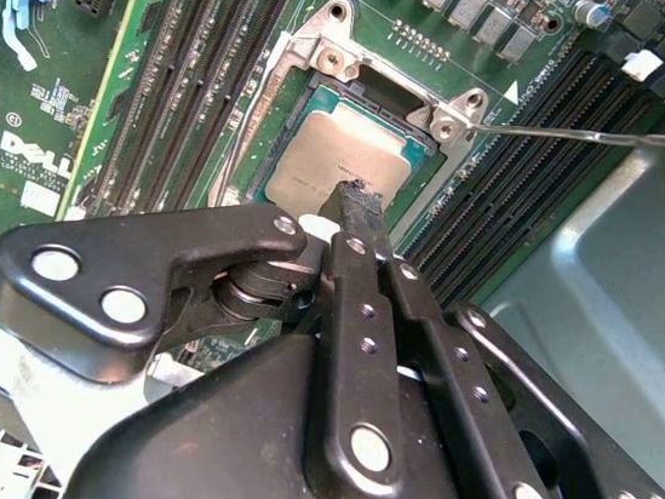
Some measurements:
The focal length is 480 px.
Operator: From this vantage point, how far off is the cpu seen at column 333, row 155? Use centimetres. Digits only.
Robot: 16.8
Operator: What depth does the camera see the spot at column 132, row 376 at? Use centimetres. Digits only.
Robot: 6.9
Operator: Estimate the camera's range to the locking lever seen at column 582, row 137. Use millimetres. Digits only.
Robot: 126
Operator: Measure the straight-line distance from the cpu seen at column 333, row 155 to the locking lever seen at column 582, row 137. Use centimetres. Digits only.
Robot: 7.7
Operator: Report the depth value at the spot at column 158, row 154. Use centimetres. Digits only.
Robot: 17.0
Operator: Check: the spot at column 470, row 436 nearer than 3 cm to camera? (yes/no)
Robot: no
